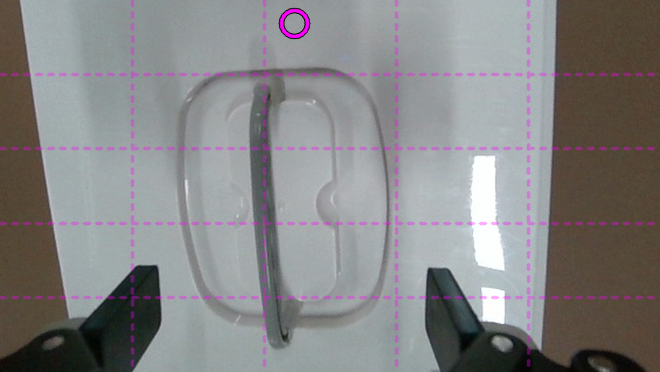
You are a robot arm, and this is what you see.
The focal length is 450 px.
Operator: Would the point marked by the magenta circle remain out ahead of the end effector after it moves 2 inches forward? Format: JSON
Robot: {"answer": false}
